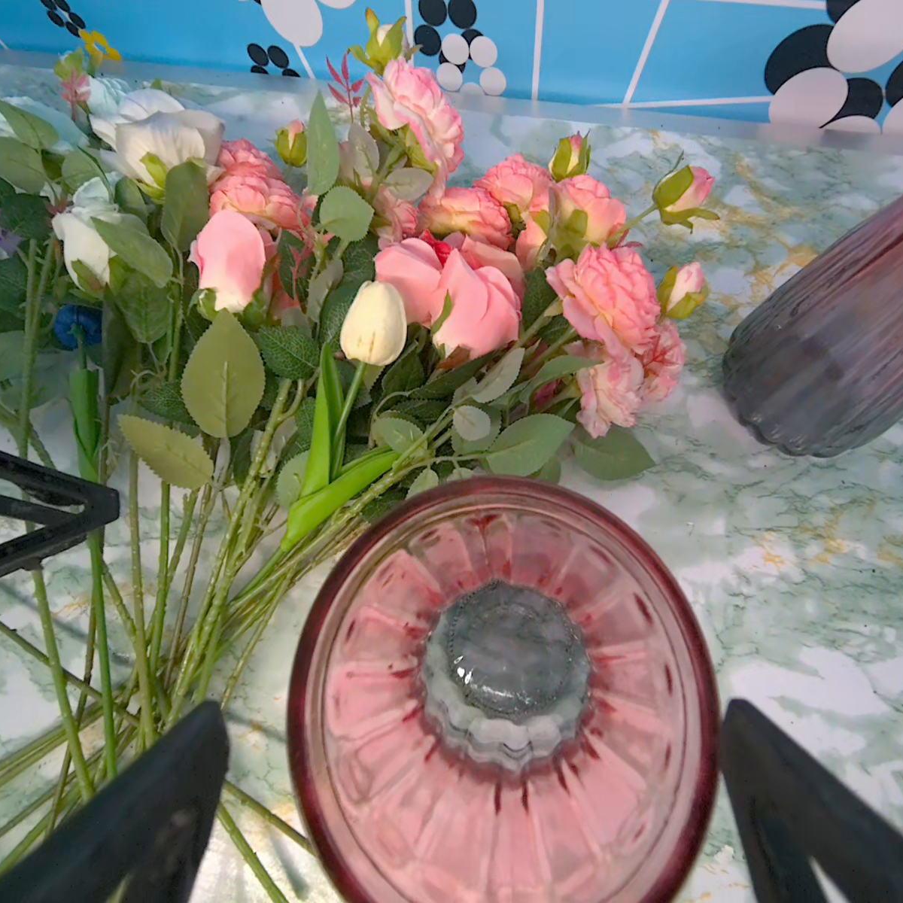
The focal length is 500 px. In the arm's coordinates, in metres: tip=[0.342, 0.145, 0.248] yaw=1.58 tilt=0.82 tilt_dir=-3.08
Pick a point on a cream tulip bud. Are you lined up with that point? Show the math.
Cream tulip bud: pixel (374, 323)
Going straight down, the gripper lands at: (480, 668)
Gap right in the image ≈ -0.057 m
Gap up in the image ≈ 0.171 m
Image right, in the arm's axes = (cos(yaw), sin(yaw)) = (cos(1.58), sin(1.58)) = (-0.009, 1.000)
Image up, in the arm's axes = (-sin(yaw), cos(yaw)) = (-1.000, -0.009)
Move = gap right × image right + gap up × image up = -0.057 × (-0.009, 1.000) + 0.171 × (-1.000, -0.009) = (-0.170, -0.059) m
Target = tip + move = (0.342, 0.145) + (-0.170, -0.059) = (0.172, 0.086) m
Distance to move = √((-0.170)² + (-0.059)²) = 0.180 m
Lined up (within 0.02 m)? 0.180 ≥ 0.02, so no
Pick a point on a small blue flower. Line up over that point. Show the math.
Small blue flower: pixel (78, 318)
Going straight down, the gripper lands at: (480, 668)
Gap right in the image ≈ -0.314 m
Gap up in the image ≈ 0.232 m
Image right, in the arm's axes = (cos(yaw), sin(yaw)) = (cos(1.58), sin(1.58)) = (-0.009, 1.000)
Image up, in the arm's axes = (-sin(yaw), cos(yaw)) = (-1.000, -0.009)
Move = gap right × image right + gap up × image up = -0.314 × (-0.009, 1.000) + 0.232 × (-1.000, -0.009) = (-0.229, -0.316) m
Target = tip + move = (0.342, 0.145) + (-0.229, -0.316) = (0.113, -0.171) m
Distance to move = √((-0.229)² + (-0.316)²) = 0.390 m
Lined up before the move (within 0.02 m)? 0.390 ≥ 0.02, so no
